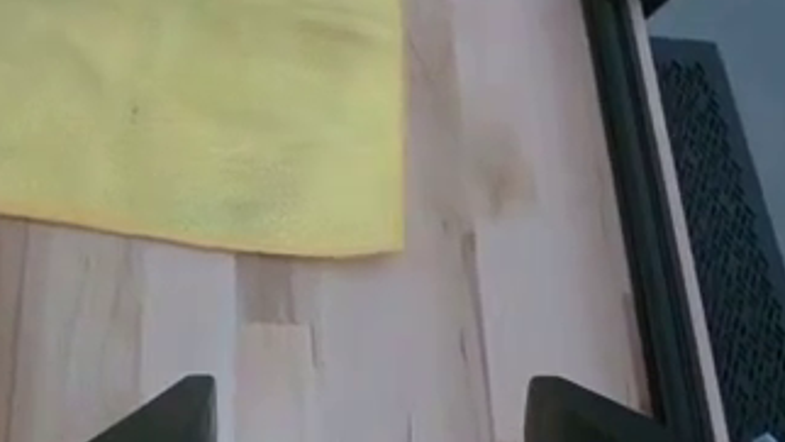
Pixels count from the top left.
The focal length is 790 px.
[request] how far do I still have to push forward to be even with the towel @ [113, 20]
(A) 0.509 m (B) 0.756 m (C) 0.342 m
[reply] C
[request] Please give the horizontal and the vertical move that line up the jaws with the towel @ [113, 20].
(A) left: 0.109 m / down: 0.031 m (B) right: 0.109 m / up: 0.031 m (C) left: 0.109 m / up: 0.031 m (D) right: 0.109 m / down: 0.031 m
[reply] C
